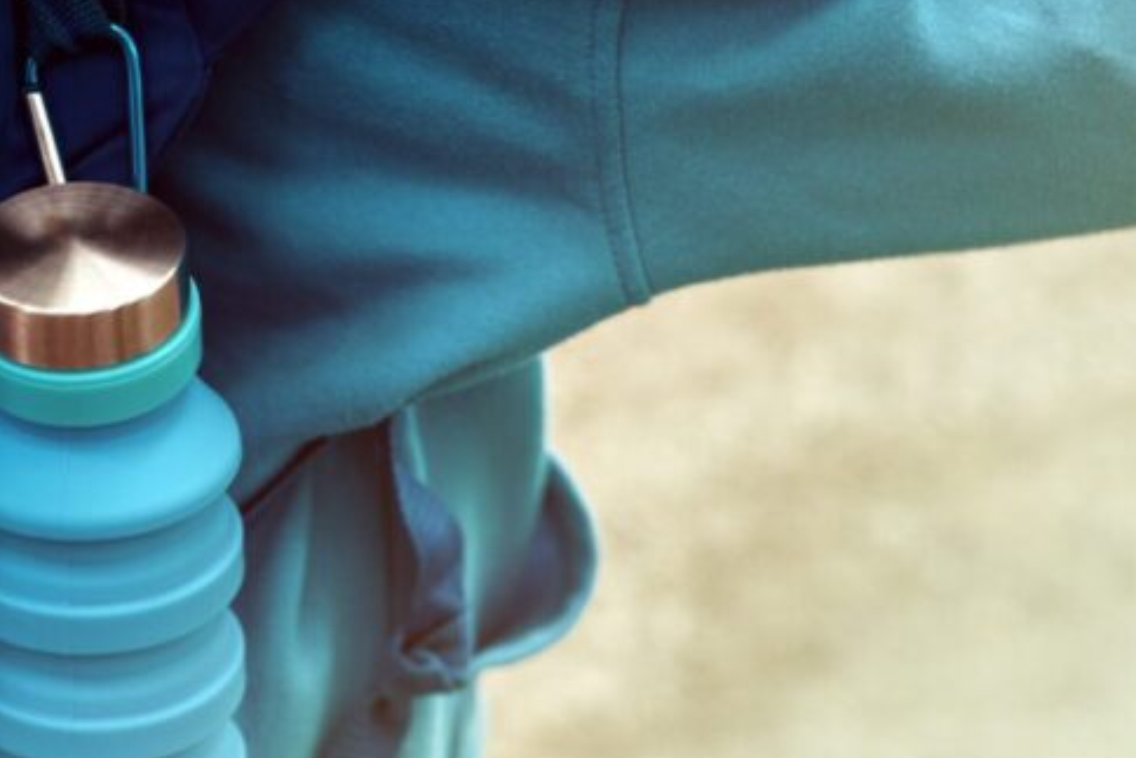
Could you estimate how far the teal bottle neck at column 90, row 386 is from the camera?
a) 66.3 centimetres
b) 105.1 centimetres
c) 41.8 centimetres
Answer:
b) 105.1 centimetres
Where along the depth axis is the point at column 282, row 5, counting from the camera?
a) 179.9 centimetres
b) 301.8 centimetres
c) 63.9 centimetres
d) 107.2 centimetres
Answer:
d) 107.2 centimetres
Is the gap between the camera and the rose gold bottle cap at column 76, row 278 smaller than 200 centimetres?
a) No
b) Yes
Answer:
b) Yes
